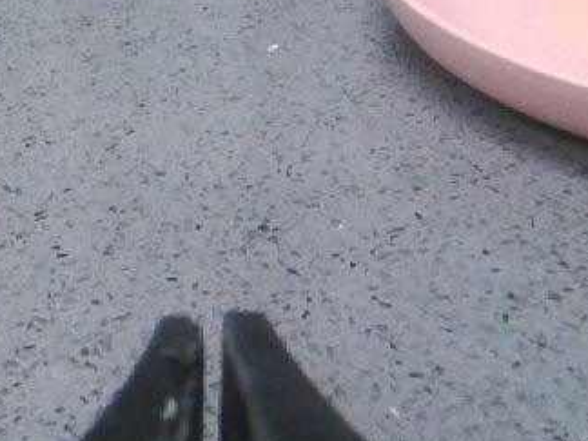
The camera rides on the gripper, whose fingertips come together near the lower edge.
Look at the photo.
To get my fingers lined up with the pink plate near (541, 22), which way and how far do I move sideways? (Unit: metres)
0.118 m to the right
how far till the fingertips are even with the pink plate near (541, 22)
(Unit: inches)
About 8.3 in
